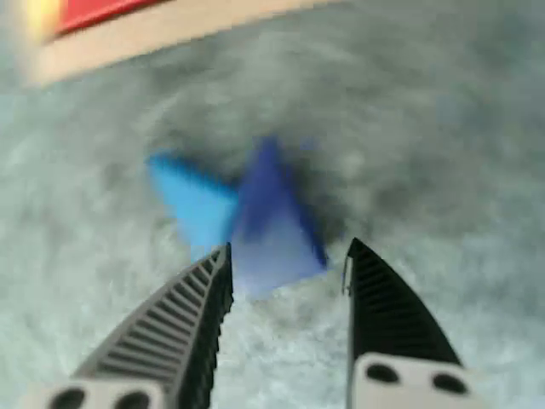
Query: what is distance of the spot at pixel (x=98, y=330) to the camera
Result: 18.7 cm
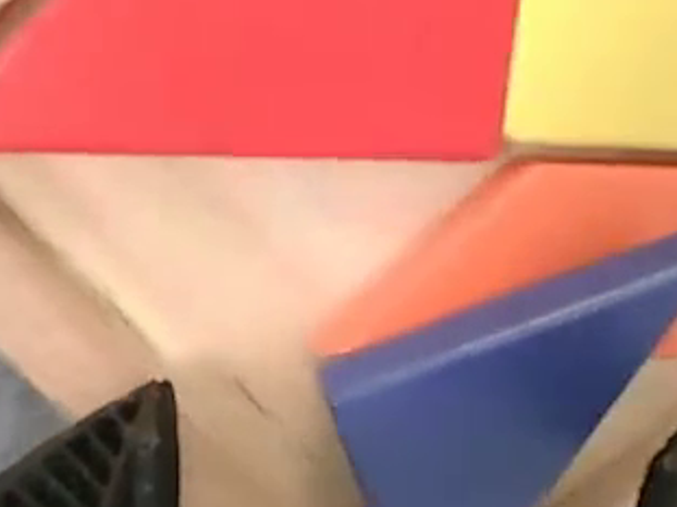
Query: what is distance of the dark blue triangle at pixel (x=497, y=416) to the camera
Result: 13.0 cm
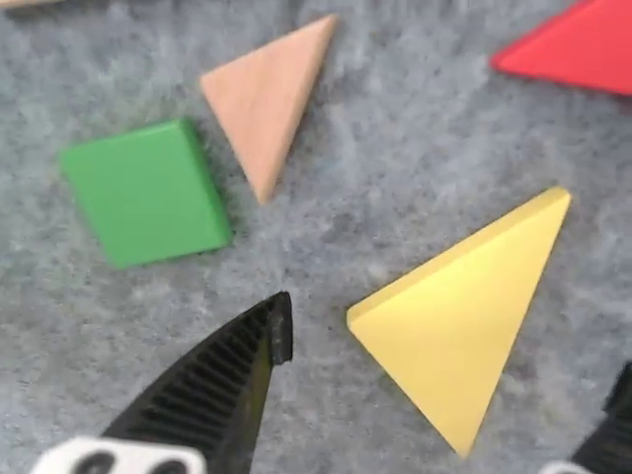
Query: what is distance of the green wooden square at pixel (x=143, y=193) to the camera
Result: 11.9 cm
